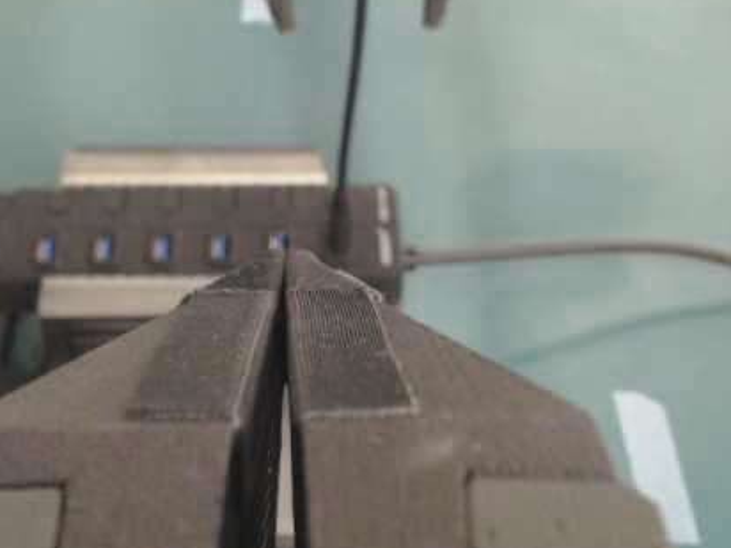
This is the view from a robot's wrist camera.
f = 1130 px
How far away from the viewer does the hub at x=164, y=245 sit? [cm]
Its depth is about 40.7cm.
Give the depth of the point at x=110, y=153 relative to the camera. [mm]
447mm, roughly.
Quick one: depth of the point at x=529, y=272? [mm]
I'd say 465mm.
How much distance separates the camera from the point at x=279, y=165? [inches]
The camera is 17.4in from the point at x=279, y=165.
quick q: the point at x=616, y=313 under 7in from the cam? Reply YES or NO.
NO
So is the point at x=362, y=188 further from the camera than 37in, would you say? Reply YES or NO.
NO
